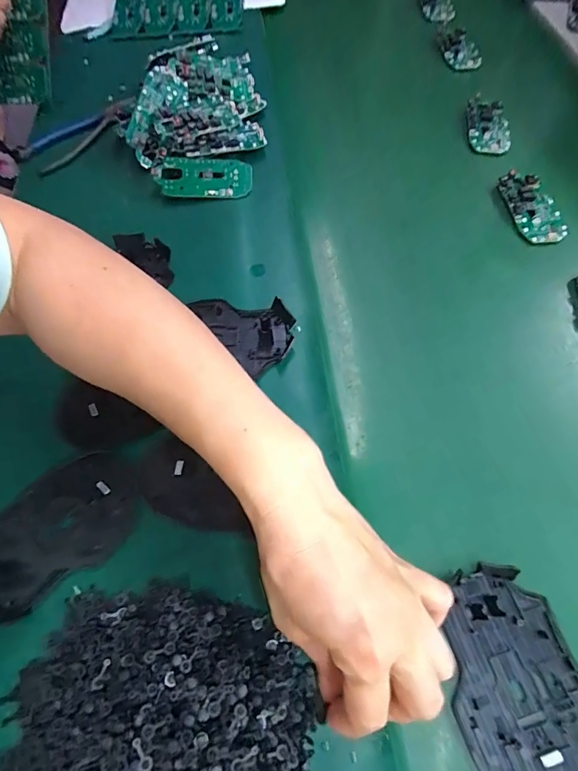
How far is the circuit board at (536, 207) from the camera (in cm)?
40.7
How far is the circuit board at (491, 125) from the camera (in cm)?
47.3
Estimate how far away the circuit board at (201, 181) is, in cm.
42.5
